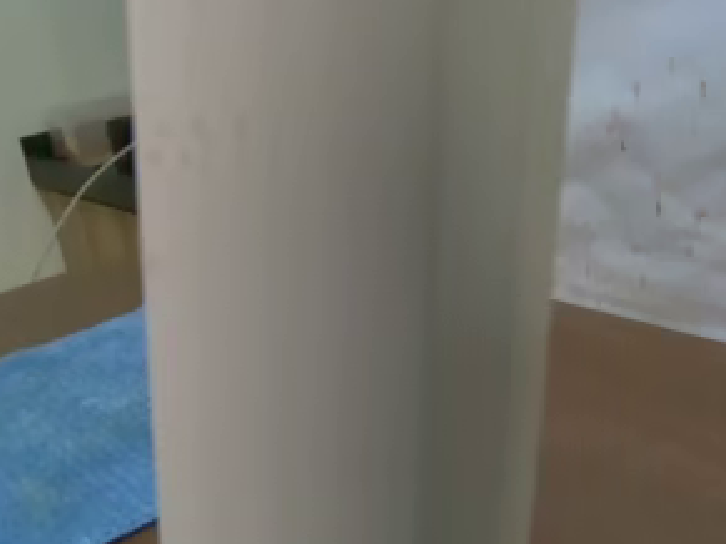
Please identify which of point column 607, row 338 and the cream pipette barrel located at column 355, row 285 is nearest the camera. Answer in a sentence.
Answer:
Weighing point column 607, row 338 against the cream pipette barrel located at column 355, row 285 for camera distance, the nearer is the cream pipette barrel located at column 355, row 285.
Is point column 502, row 133 nearer the camera than point column 612, row 340 is?
Answer:
Yep
Is point column 91, row 185 more than 3000 millimeters from where the picture was taken?
Answer:
Nope
How much distance separates the camera from point column 128, row 520? Answer in a sentence.
Answer:
Relative to the camera, point column 128, row 520 sits at a depth of 415 millimeters.
What's the as-the-crow-flies distance from the cream pipette barrel located at column 355, row 285 to point column 612, row 340? Answer in a sentence.
Answer:
The cream pipette barrel located at column 355, row 285 and point column 612, row 340 sit about 528 millimeters from each other.
What's the range from the camera to point column 619, row 408? Answer in a sentence.
Answer:
Seen from the camera, point column 619, row 408 lies at a depth of 463 millimeters.
How far from the camera would you say point column 707, row 210 is? Answer in a sentence.
Answer:
Point column 707, row 210 appears at a camera distance of 514 millimeters.
